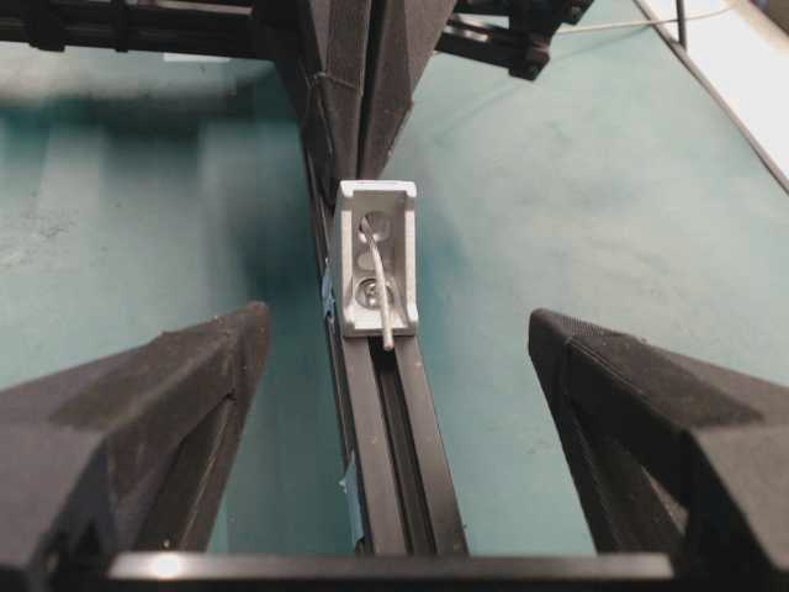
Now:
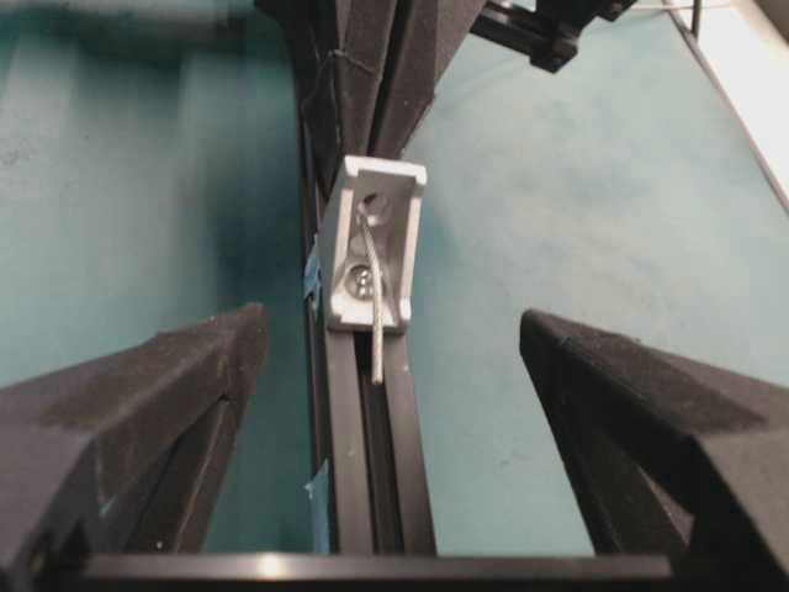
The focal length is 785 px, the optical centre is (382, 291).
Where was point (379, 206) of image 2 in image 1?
[379, 224]
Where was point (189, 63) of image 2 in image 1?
[205, 131]
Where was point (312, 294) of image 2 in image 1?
[329, 311]
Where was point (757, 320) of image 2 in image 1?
[769, 296]
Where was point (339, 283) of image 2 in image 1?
[351, 296]
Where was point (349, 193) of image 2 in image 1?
[348, 213]
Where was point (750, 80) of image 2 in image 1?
[741, 77]
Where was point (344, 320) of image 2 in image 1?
[357, 327]
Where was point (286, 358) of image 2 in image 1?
[315, 377]
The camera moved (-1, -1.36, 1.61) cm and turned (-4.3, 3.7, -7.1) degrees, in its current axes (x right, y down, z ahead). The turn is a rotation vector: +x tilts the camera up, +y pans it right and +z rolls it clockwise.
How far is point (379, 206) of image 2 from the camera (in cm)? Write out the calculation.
Match in image 1: (379, 224)
Lens distortion: small
With the camera's turn undone = (379, 224) rotated by (4.3, -3.7, 7.1) degrees = (340, 161)
Shift in y = 161 - 206 = -45 px
Pixels from centre = 161 - 291 = -130 px
Depth = (focal length · move down - pixels from centre · move ahead) / shift = (785 · (-1.36) - (-130) · 1.61) / (-45) = (-1067.6 - (-209.3)) / (-45) = -858.3 / (-45) = 19.1 cm
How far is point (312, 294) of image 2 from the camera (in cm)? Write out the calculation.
Match in image 1: (329, 311)
Lens distortion: small
With the camera's turn undone = (329, 311) rotated by (4.3, -3.7, 7.1) degrees = (279, 242)
Shift in y = 242 - 294 = -52 px
Pixels from centre = 242 - 291 = -49 px
Depth = (focal length · move down - pixels from centre · move ahead) / shift = (785 · (-1.36) - (-49) · 1.61) / (-52) = (-1067.6 - (-78.89)) / (-52) = -988.71 / (-52) = 19.0 cm
